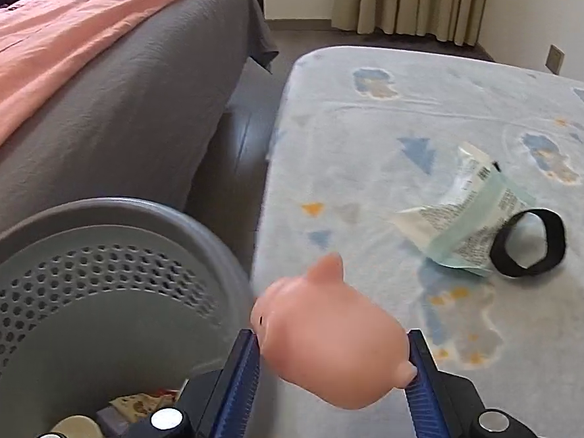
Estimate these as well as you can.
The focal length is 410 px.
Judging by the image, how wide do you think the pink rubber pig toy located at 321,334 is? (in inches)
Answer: around 1.7in
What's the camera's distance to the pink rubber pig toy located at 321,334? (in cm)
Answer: around 10.1cm
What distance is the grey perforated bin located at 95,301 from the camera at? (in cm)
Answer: around 31.3cm
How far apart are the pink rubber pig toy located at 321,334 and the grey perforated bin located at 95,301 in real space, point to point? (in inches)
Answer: around 11.6in
